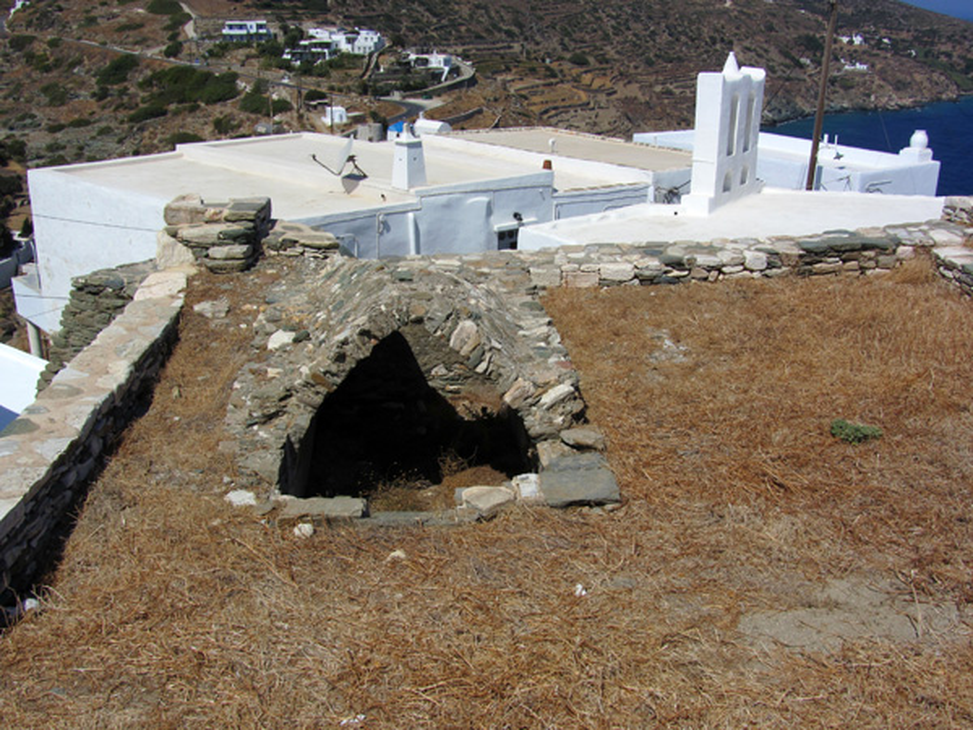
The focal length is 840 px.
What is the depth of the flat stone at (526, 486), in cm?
549.6
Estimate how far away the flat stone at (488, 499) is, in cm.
544.1
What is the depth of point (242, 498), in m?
5.434
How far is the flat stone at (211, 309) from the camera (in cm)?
837.5
